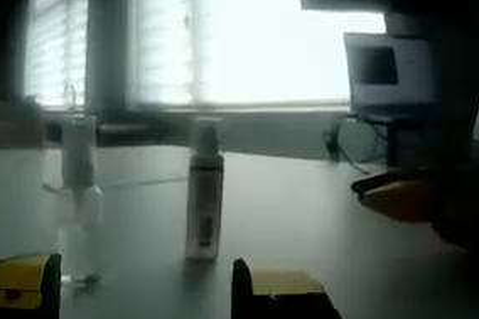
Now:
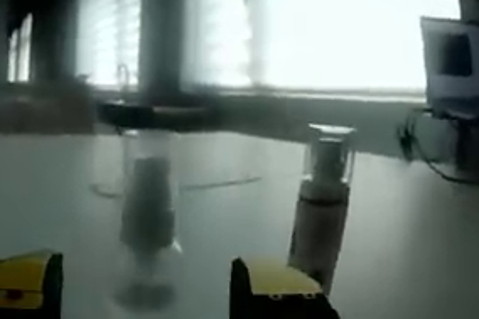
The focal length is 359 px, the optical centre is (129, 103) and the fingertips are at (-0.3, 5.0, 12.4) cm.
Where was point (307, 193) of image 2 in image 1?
[194, 162]
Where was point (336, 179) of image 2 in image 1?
[212, 151]
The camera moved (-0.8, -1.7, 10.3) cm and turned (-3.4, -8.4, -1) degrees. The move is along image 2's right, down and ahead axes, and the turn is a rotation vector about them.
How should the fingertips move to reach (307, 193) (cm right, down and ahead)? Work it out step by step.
In image 1: (194, 162)
Lens distortion: too large to triangulate
Estimated depth: about 18.1 cm
Right of the camera: about 10.2 cm
Down from the camera: about 5.1 cm
From the fingertips = (right, down, depth) - fingertips = (10.2, 5.1, 18.1) - (-0.3, 5.0, 12.4) = (10.5, 0.1, 5.7) cm
Between the fingers? no
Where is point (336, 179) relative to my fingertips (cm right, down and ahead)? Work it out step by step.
In image 1: (212, 151)
Lens distortion: too large to triangulate
Estimated depth: about 17.3 cm
Right of the camera: about 11.6 cm
Down from the camera: about 4.3 cm
From the fingertips = (right, down, depth) - fingertips = (11.6, 4.3, 17.3) - (-0.3, 5.0, 12.4) = (11.9, -0.7, 4.9) cm
Between the fingers? no
